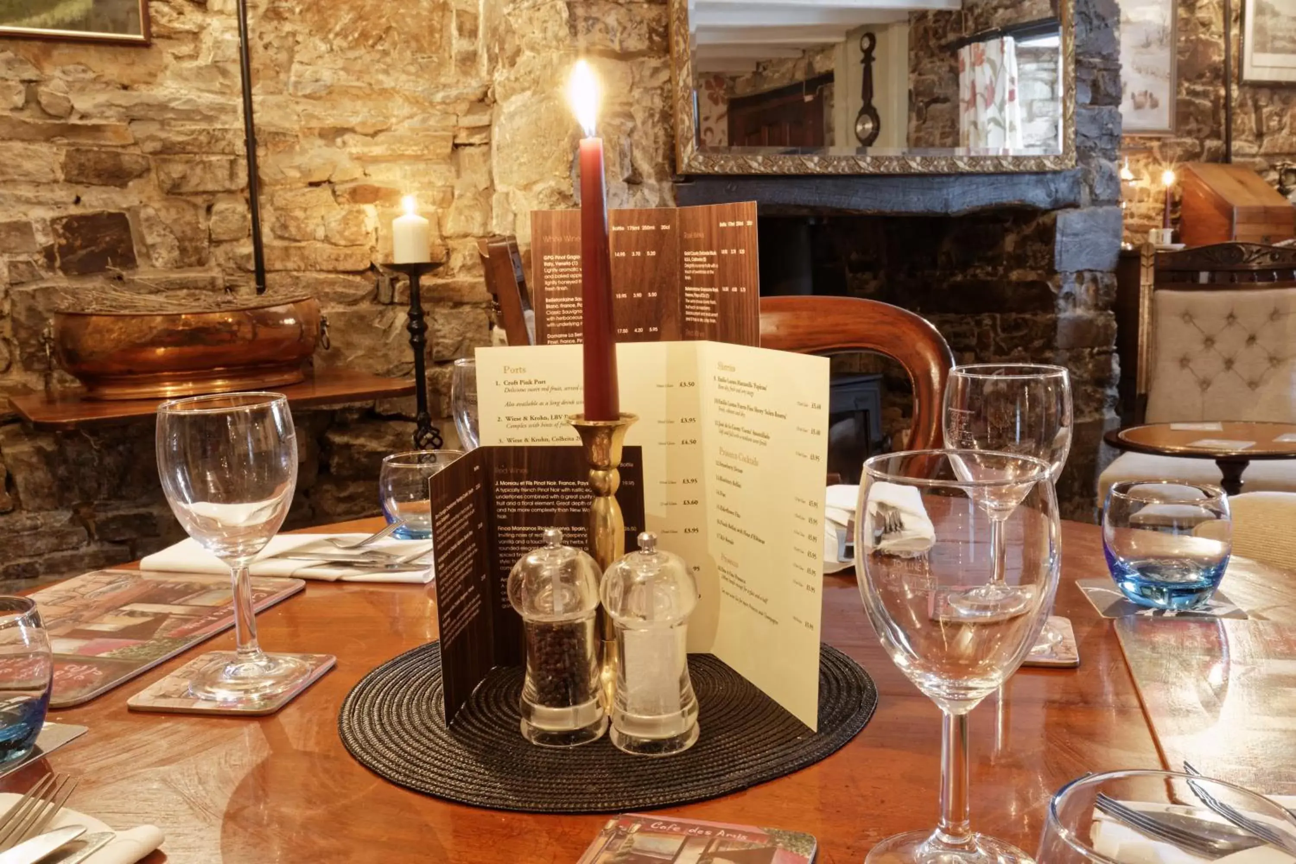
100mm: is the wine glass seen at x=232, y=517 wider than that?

no

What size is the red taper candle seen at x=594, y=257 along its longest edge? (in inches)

8.5in

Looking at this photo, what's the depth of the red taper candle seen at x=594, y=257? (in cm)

96.4cm

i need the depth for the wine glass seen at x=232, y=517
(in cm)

107.2cm

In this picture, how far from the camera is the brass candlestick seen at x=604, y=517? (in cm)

101.2cm

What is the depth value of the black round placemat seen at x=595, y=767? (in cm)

94.8cm

